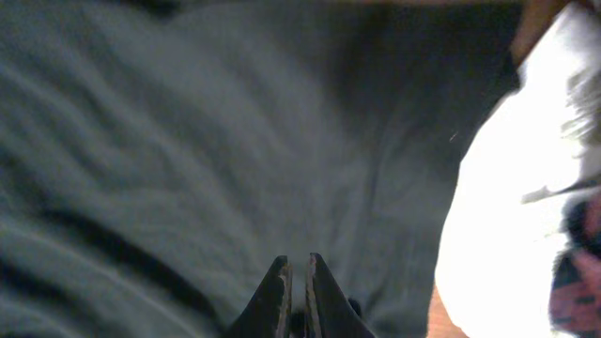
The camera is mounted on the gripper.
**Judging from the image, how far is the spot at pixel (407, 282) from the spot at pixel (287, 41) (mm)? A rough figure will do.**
168

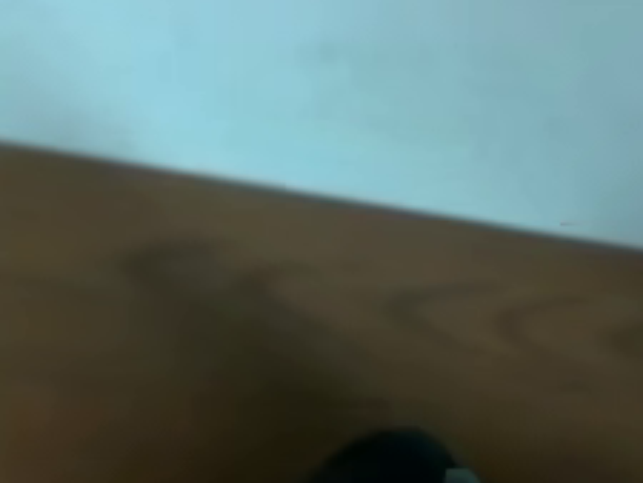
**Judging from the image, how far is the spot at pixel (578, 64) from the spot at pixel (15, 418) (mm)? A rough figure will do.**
463

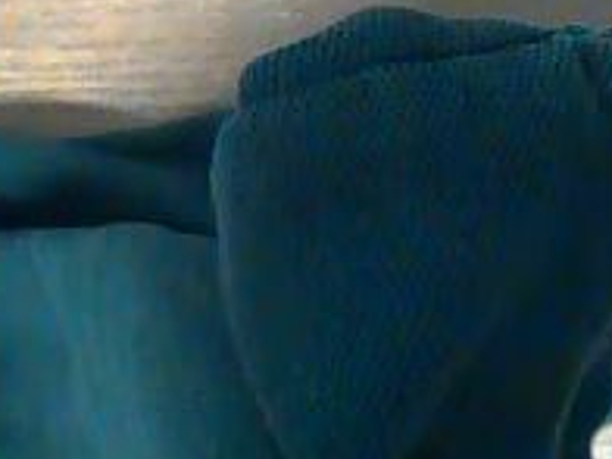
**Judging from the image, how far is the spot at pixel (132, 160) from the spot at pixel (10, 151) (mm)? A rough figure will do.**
47

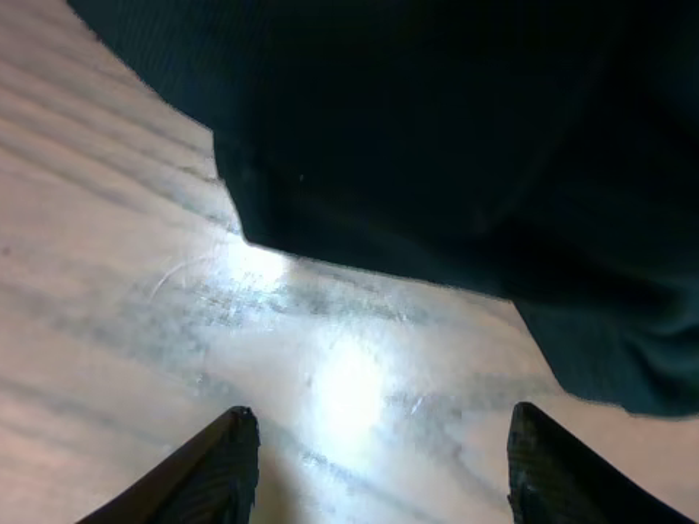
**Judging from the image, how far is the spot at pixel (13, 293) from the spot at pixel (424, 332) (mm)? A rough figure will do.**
121

